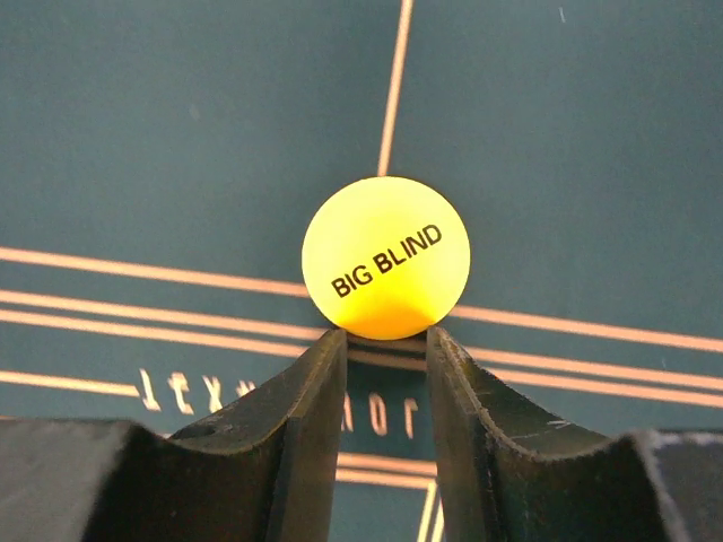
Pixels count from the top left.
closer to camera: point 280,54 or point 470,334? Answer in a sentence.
Of point 280,54 and point 470,334, nearest the camera position is point 280,54.
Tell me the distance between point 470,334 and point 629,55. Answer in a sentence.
The actual distance between point 470,334 and point 629,55 is close to 90 millimeters.
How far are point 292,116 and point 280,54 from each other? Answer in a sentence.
Taking depth into account, point 292,116 and point 280,54 are 16 millimeters apart.
